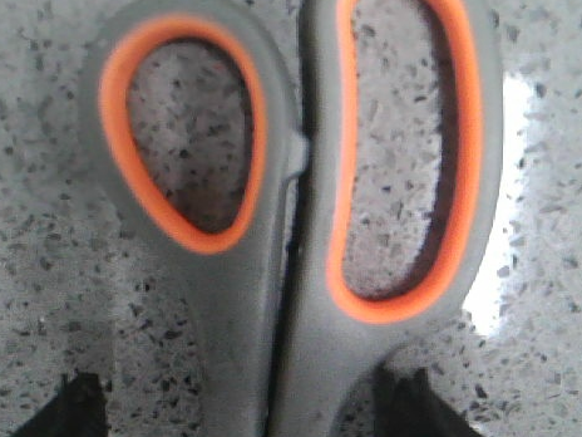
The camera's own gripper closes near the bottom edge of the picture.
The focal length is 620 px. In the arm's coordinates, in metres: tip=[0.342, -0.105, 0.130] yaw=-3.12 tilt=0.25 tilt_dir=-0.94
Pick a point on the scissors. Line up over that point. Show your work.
Scissors: at (286, 358)
Spot straight below the gripper: (250, 408)
Gap right in the picture ≈ 0.006 m
Gap up in the picture ≈ 0.011 m
Picture right, in the arm's axes = (cos(yaw), sin(yaw)) = (cos(-3.12), sin(-3.12)) = (-1.000, -0.022)
Picture up, in the arm's axes = (-sin(yaw), cos(yaw)) = (0.022, -1.000)
Move = gap right × picture right + gap up × picture up = 0.006 × (-1.000, -0.022) + 0.011 × (0.022, -1.000) = (-0.006, -0.011) m
New position = tip + move = (0.342, -0.105) + (-0.006, -0.011) = (0.336, -0.116) m
Length of the move = √((-0.006)² + (-0.011)²) = 0.013 m
Lined up already (within 0.02 m)? 0.013 < 0.02, so yes
